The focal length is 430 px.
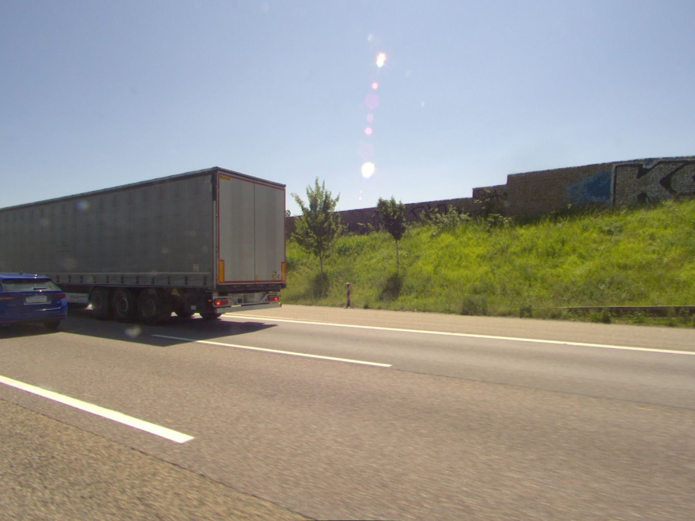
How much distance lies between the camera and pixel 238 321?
12.8m

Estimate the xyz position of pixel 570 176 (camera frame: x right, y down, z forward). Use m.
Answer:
(11.53, -4.18, 22.18)

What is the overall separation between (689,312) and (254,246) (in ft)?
39.7

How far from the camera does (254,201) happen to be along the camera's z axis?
11.3 m

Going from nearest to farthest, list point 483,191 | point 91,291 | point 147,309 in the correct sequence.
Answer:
point 147,309, point 91,291, point 483,191

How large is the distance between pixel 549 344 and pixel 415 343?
2784mm

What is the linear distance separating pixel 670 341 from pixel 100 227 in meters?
15.6

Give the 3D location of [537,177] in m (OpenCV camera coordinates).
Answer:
(10.28, -4.32, 23.17)

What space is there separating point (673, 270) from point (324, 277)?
16379mm

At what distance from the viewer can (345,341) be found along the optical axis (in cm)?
921

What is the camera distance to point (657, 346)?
28.5ft

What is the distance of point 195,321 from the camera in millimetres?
12755

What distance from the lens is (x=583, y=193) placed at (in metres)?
21.8

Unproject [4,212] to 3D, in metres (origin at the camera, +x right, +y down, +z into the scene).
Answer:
(-13.85, -1.86, 17.21)

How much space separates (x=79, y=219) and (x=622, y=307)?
1848cm

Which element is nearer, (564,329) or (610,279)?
(564,329)

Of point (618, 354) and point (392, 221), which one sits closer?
point (618, 354)

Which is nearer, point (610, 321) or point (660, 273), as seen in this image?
point (610, 321)

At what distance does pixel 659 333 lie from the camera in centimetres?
1069

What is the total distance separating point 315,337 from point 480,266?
42.4 ft

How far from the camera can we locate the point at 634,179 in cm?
2066

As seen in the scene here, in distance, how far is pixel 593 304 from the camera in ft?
50.3

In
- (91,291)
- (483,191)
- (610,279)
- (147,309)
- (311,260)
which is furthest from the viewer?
(311,260)
